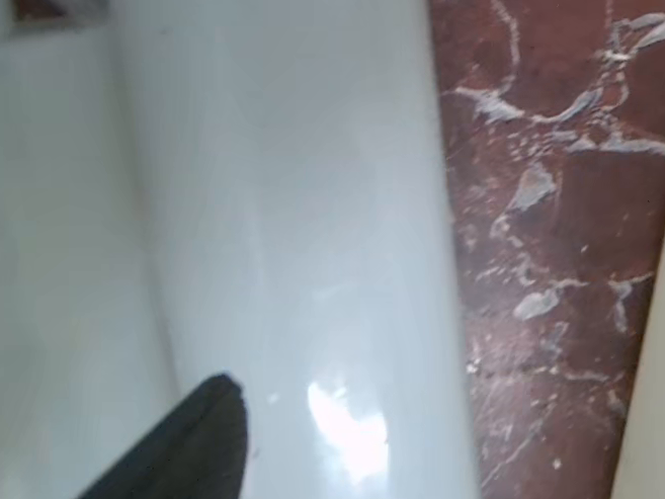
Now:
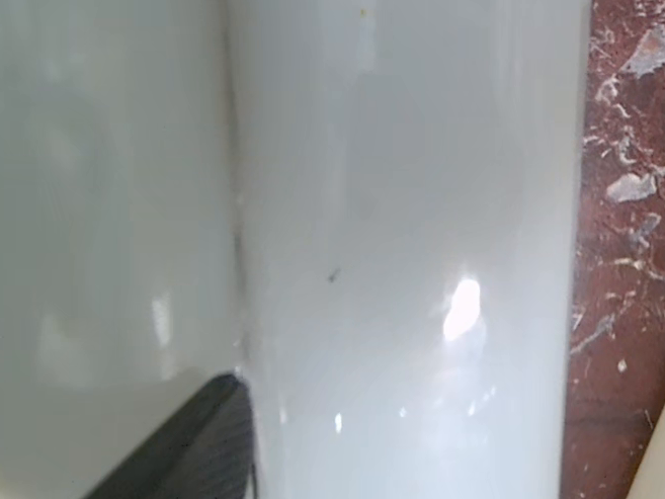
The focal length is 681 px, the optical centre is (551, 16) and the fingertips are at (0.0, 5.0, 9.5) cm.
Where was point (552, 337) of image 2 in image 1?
[457, 461]
